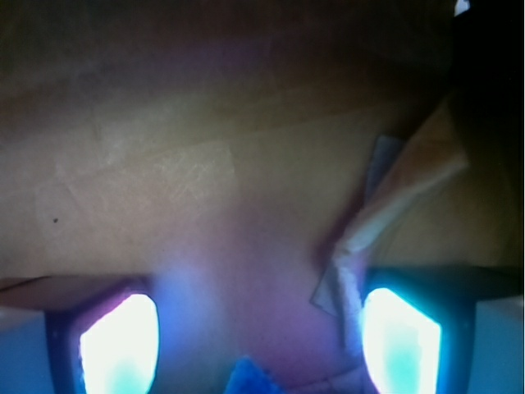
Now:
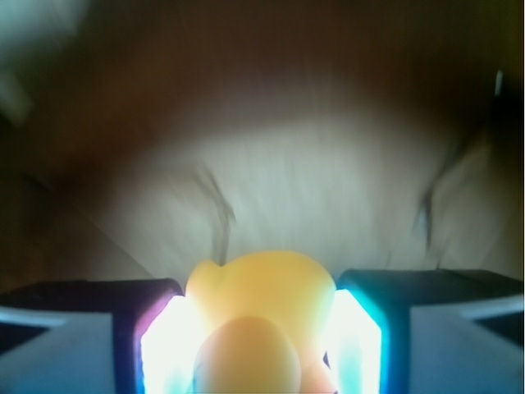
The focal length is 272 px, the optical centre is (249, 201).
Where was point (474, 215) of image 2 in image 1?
[433, 257]
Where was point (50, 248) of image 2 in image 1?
out of view
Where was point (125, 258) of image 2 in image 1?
out of view
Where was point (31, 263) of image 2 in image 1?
out of view
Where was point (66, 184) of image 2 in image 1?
out of view
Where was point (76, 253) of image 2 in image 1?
out of view
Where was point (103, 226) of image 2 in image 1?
out of view
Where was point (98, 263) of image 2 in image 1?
out of view
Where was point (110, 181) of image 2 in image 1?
out of view
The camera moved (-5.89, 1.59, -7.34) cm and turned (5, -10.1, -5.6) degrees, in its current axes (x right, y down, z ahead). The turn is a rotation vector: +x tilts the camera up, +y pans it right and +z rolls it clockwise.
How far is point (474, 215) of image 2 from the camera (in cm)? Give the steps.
In image 1: (433, 257)
Lens distortion: too large to triangulate
Depth by eye ≈ 12.5 cm
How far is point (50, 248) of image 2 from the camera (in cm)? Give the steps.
In image 1: out of view, so can't triangulate
Depth by eye ≈ 14.0 cm
